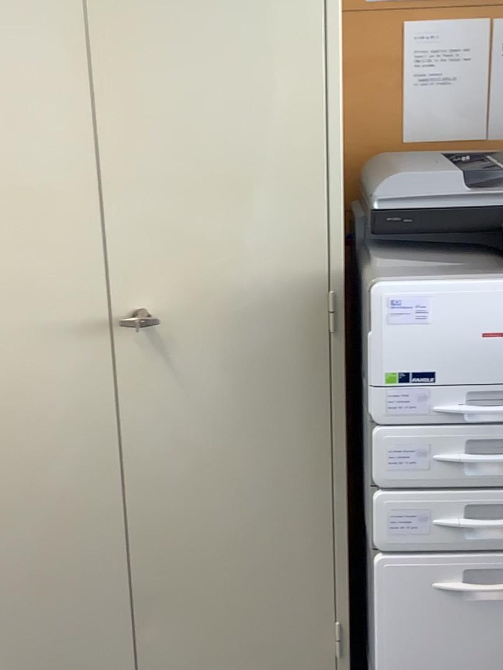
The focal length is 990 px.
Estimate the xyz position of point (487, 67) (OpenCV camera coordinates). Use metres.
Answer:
(0.59, -0.67, 2.41)

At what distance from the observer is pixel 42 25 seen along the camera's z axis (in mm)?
1913

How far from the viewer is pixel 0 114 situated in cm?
197

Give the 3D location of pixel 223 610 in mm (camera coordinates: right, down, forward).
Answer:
(-64, 631, 2310)

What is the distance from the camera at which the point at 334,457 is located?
8.09 ft

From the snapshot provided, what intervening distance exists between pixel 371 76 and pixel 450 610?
1.27 meters

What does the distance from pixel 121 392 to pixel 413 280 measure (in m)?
0.68

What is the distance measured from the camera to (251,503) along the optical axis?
7.30ft

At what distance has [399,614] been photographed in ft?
7.06

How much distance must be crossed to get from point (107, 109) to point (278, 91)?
35 cm

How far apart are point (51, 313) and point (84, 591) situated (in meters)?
0.67

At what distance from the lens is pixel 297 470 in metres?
2.19

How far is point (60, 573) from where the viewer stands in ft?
7.53

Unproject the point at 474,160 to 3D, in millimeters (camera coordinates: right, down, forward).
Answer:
(509, -399, 2224)

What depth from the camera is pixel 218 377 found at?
7.03 feet

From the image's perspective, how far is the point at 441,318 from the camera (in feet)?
6.38

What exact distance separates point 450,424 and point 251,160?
0.68 meters
